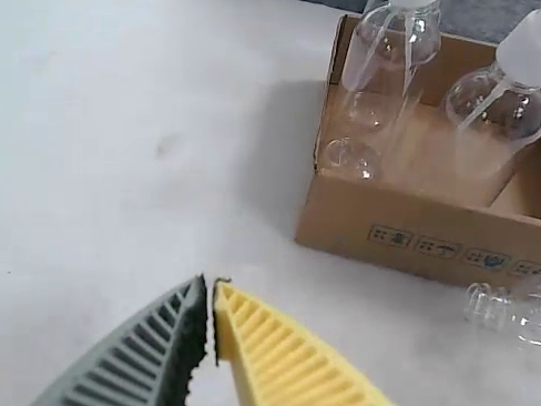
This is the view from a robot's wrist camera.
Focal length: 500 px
Distance of the spot at pixel (469,31) from the lens? Measure in centimeters. Format: JSON -> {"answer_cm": 41.6}
Given the spot at pixel (379,75) and the spot at pixel (308,354), return the one closer to the camera. Format: JSON -> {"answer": "spot at pixel (308,354)"}
Check which of the spot at pixel (457,107) and the spot at pixel (357,56) is farther from the camera. Format: JSON -> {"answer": "spot at pixel (357,56)"}
In this picture, how far from the camera is the spot at pixel (486,376)? Measure in centimeters. Format: JSON -> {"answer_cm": 22.5}
How far away does the spot at pixel (282,251) sit from the point where this was shot? Measure in centimeters. Format: JSON -> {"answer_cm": 25.0}
